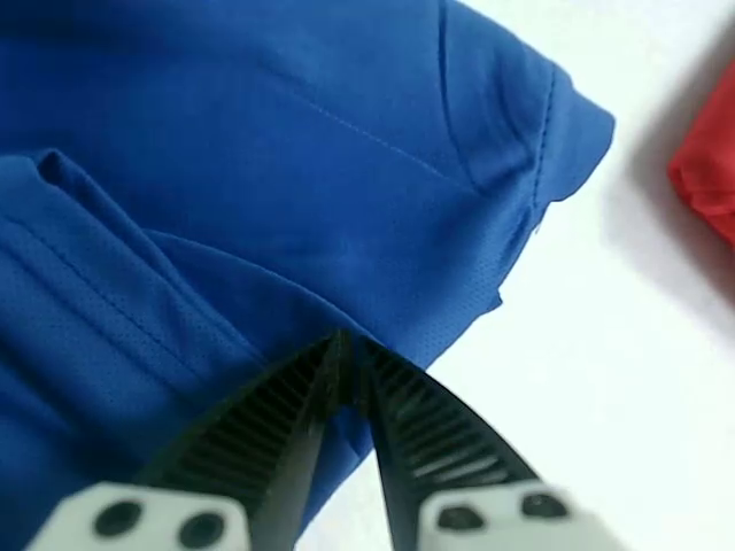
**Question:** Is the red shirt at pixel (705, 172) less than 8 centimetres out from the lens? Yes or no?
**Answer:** No

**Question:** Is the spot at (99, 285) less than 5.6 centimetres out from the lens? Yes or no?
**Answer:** No

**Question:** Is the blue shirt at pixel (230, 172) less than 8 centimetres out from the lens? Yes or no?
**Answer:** No

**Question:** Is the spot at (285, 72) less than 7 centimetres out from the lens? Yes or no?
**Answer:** No

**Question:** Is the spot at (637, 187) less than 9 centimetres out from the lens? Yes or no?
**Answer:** No

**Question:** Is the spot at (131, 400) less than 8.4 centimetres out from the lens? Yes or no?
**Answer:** No

